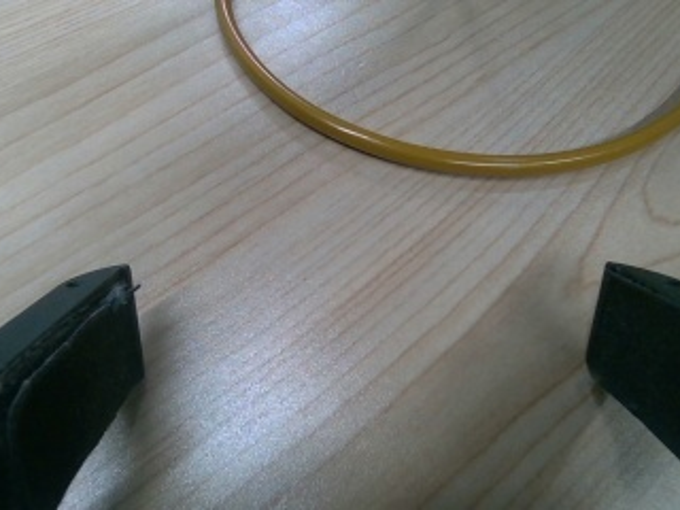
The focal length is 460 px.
Q1. How far is point (x=332, y=279) from point (x=241, y=338) in millimeters?
A1. Approximately 25 mm

Q2. i need the depth for point (x=88, y=175)
Report lengths in millimeters.
A2. Approximately 119 mm

Q3. What distance separates point (x=5, y=311) from the camera in millimeters?
A3. Approximately 103 mm

Q4. Let me know the depth of point (x=415, y=370). Report lengths in millimeters.
A4. Approximately 101 mm

